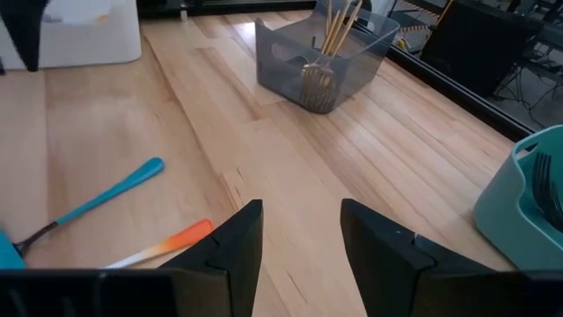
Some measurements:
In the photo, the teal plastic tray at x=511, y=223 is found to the right of the gripper.
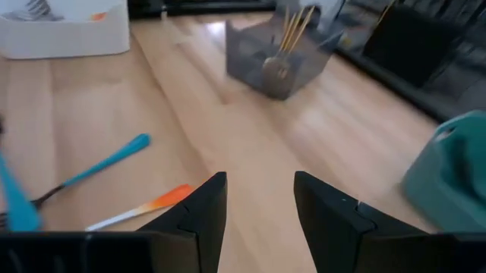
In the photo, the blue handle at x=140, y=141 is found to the left of the gripper.
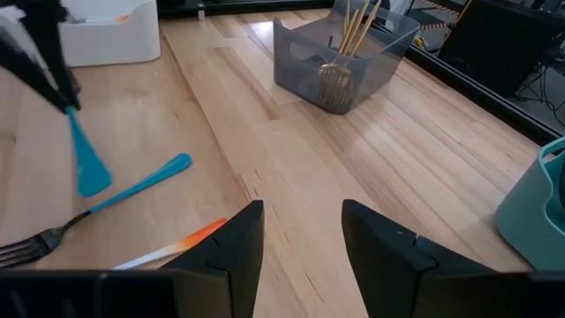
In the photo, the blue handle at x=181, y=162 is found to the left of the gripper.
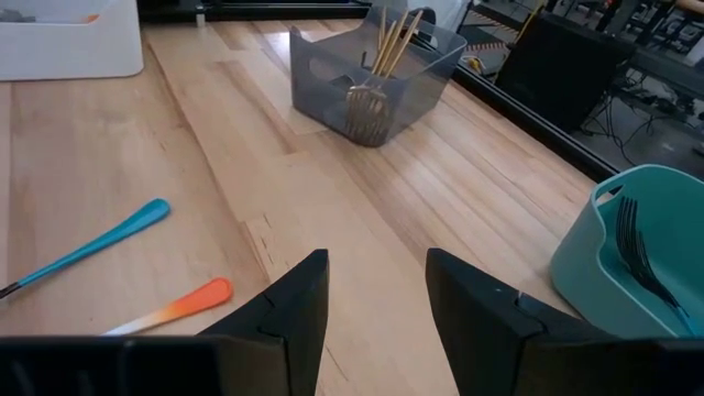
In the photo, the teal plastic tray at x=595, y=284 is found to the right of the gripper.
